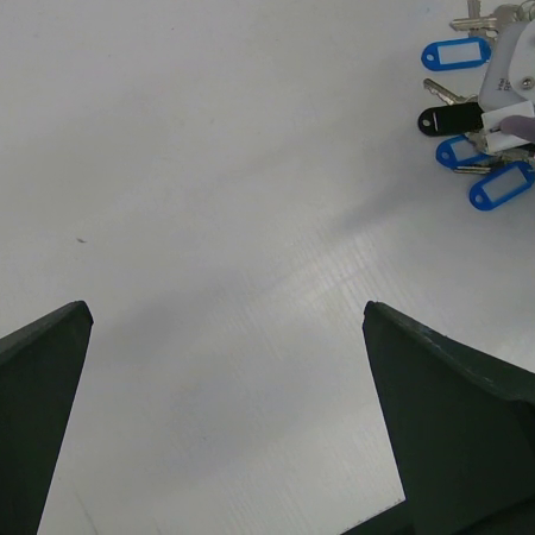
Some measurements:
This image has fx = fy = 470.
How far to go forward till I'm level with the black-tagged key at (453,119)? [millimeters] 210
Report fingertip-to-blue tag at (469,52) range. [millimeters] 315
Which way should I jog the tool to line it up with the black-tagged key at (453,119), left or right? right
